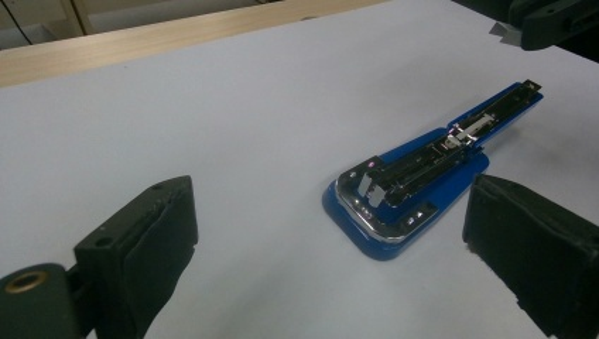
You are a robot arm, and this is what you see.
1. How far from the camera would you say the stapler at column 424, row 175 is?
A) 7 in
B) 15 in
C) 3 in
A) 7 in
2. What's the z-distance of the spot at pixel column 273, row 98 from the camera?
A) 10 in
B) 6 in
C) 17 in
D) 4 in
A) 10 in
3. Could you estimate how far the spot at pixel column 513, row 133 is from the camera?
A) 11 in
B) 20 in
A) 11 in
